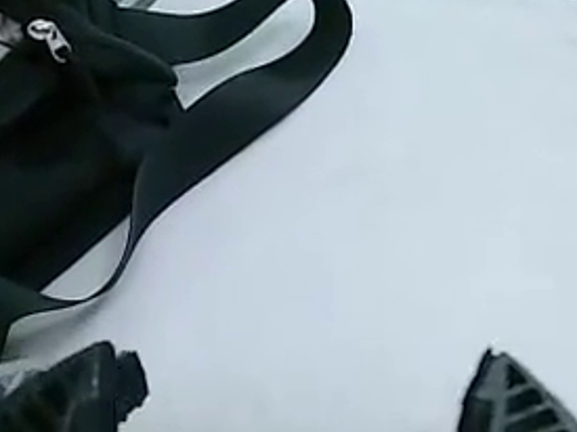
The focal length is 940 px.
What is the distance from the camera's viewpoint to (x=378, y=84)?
0.564 m

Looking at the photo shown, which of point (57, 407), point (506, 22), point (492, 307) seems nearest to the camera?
point (57, 407)

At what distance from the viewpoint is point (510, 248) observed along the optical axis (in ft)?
1.400

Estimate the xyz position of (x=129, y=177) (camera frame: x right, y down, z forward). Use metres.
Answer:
(-0.088, -0.022, 0.516)

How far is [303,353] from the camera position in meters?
0.421

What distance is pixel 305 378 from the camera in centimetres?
41.0

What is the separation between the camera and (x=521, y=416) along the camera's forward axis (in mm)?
118

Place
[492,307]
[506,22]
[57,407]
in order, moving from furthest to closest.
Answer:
[506,22], [492,307], [57,407]

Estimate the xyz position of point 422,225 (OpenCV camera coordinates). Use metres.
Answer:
(0.063, 0.005, 0.457)

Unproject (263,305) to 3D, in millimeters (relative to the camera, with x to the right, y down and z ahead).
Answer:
(-12, 43, 452)

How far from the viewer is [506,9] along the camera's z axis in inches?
22.65

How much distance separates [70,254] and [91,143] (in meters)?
0.061

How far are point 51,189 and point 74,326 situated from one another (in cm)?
7.2

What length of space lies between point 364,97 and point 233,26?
0.110 meters

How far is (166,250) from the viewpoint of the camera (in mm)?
500

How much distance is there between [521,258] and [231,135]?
18.9 centimetres

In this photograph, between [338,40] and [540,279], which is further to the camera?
[338,40]

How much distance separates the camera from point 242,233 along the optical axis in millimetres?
495

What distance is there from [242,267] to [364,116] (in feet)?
0.408

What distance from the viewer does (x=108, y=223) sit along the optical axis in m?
0.512

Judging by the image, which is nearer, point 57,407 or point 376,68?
point 57,407

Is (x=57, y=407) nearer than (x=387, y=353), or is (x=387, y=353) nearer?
(x=57, y=407)

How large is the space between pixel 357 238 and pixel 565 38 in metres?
0.170
